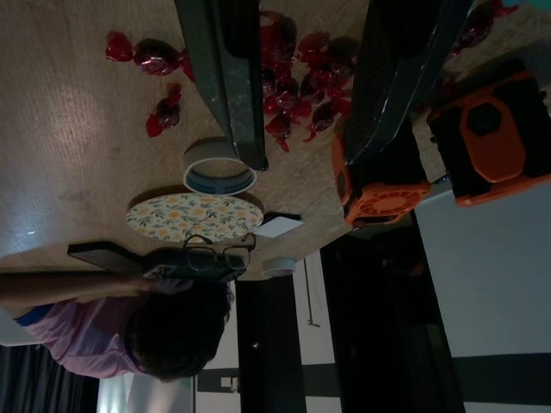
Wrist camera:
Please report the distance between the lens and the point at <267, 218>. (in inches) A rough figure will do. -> 21 in
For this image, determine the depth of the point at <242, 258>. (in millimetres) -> 725 mm
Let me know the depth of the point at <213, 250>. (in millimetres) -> 635 mm
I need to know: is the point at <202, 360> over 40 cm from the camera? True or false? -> true
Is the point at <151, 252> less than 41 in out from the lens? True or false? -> true
